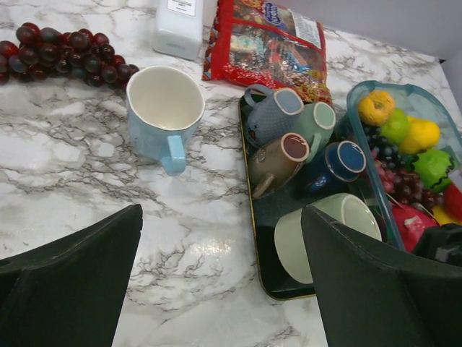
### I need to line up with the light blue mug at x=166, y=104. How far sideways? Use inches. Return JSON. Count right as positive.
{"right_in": -2.8}

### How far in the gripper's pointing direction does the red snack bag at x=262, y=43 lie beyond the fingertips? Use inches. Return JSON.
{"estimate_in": 16.1}

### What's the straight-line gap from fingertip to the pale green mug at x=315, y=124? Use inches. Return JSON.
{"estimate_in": 12.9}

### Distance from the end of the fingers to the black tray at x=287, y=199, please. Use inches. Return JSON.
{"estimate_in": 12.0}

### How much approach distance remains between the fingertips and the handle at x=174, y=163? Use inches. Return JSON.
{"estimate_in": 4.7}

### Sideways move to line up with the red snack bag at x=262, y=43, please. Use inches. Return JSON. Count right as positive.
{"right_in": 2.3}

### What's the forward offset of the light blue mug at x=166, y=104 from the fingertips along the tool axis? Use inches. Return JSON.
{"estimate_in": 7.8}

